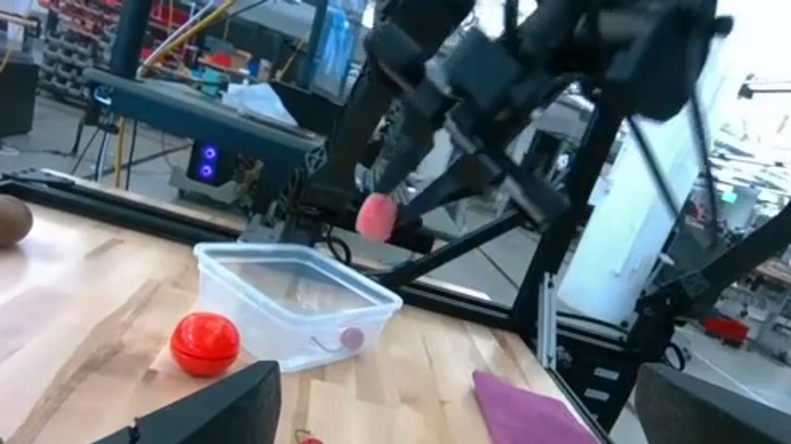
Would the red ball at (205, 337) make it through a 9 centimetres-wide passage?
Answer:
Yes.
